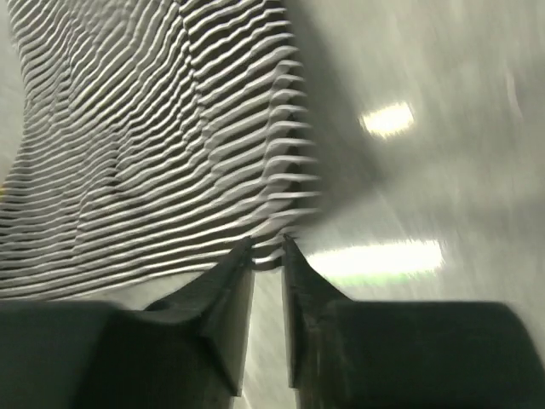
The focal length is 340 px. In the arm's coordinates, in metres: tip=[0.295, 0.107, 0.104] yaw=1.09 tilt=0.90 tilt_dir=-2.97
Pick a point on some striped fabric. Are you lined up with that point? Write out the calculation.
Striped fabric: at (159, 157)
Spot straight below the gripper: (356, 208)
Error right in the picture ≈ -0.162 m
Error up in the picture ≈ 0.029 m
Picture right, in the arm's axes = (cos(yaw), sin(yaw)) = (cos(1.09), sin(1.09)) = (0.462, 0.887)
Picture up, in the arm's axes = (-sin(yaw), cos(yaw)) = (-0.887, 0.462)
Move = error right × picture right + error up × picture up = -0.162 × (0.462, 0.887) + 0.029 × (-0.887, 0.462) = (-0.101, -0.130) m
Target = tip + move = (0.295, 0.107) + (-0.101, -0.130) = (0.194, -0.023) m
Distance to move = √((-0.101)² + (-0.130)²) = 0.165 m
Lined up (within 0.02 m)? 0.165 ≥ 0.02, so no
